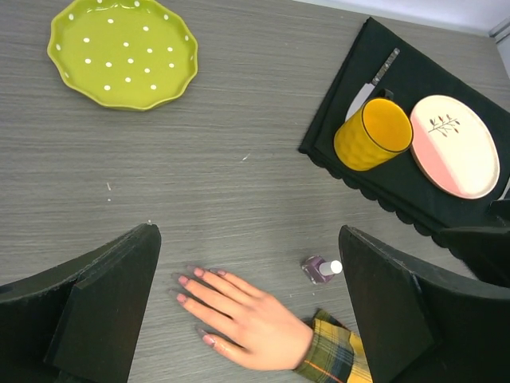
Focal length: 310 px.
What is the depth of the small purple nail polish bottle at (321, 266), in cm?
37.4
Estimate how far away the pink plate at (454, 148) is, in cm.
57.1
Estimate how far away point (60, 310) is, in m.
0.072
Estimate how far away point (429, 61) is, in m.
0.637
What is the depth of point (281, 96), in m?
0.512
